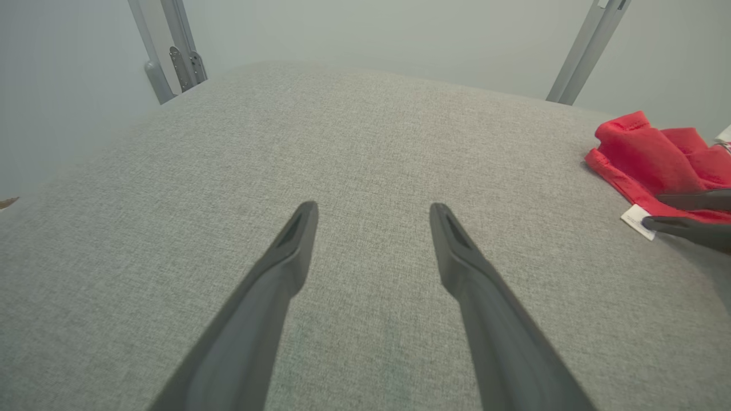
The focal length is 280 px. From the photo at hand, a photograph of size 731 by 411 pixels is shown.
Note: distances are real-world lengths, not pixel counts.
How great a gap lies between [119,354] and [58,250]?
3.72 inches

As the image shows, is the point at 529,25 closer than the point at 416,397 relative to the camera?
No

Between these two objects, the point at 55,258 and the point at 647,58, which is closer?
the point at 55,258

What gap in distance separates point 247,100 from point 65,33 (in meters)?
0.508

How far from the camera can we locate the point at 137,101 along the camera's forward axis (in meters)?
0.674

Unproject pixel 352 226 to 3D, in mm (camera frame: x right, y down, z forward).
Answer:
(-8, 21, 194)

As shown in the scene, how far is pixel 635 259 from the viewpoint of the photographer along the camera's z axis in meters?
0.184

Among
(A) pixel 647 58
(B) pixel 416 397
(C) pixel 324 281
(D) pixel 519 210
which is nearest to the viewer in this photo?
(B) pixel 416 397

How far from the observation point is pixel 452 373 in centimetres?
14.0

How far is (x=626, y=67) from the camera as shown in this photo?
593 mm

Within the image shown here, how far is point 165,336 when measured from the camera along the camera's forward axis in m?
0.146

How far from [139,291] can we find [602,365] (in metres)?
0.263

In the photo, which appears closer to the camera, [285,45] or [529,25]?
[529,25]

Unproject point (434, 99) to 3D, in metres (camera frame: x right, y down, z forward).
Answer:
(0.088, -0.120, 0.345)

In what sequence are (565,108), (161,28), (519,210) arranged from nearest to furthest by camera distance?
1. (519,210)
2. (565,108)
3. (161,28)

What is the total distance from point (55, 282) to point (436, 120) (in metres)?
0.329

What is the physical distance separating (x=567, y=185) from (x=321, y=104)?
0.832ft

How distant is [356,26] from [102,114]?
60.8 cm

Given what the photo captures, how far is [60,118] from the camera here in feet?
1.705

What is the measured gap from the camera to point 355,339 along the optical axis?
14.9 centimetres

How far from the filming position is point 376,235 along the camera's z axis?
0.190 metres

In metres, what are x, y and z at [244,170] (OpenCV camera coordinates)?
(-0.098, -0.021, 0.229)

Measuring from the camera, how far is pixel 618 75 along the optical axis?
0.608 meters
